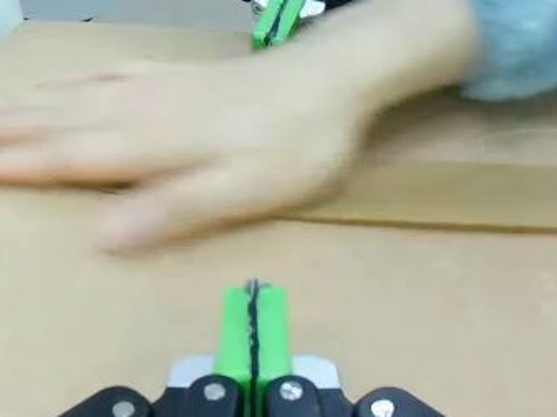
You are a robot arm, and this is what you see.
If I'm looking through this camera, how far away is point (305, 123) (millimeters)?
214 mm.
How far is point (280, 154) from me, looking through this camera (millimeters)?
207 mm.
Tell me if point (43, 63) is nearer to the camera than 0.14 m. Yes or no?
No.
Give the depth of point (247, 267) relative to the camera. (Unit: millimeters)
190 mm.
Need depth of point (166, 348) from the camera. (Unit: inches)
6.4 in.
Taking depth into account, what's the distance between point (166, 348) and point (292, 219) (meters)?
0.069 m.
